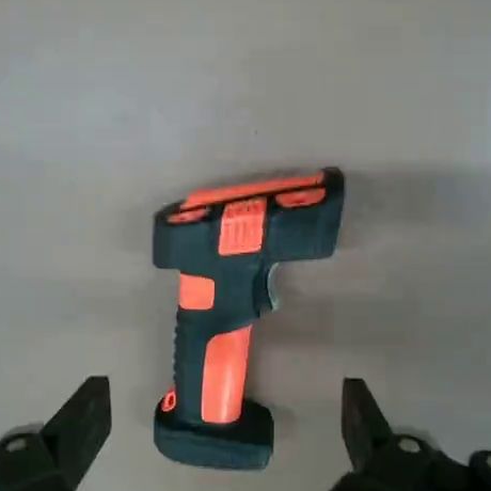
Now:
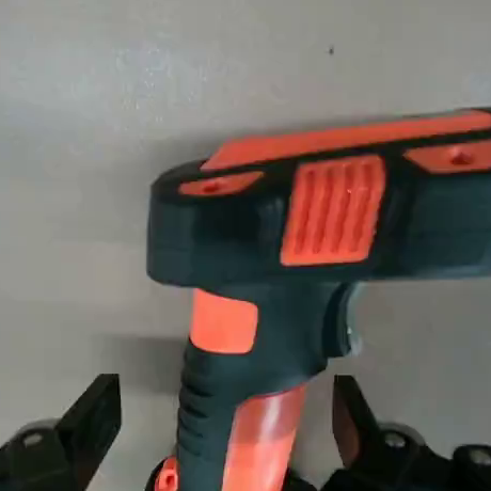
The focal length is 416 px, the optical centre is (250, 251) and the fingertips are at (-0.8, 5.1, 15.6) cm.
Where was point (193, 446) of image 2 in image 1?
[182, 370]
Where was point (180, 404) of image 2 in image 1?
[175, 347]
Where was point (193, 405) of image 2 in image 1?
[182, 342]
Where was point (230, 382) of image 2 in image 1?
[202, 326]
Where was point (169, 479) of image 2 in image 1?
[170, 399]
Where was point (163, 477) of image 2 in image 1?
[167, 399]
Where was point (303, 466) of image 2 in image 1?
[255, 394]
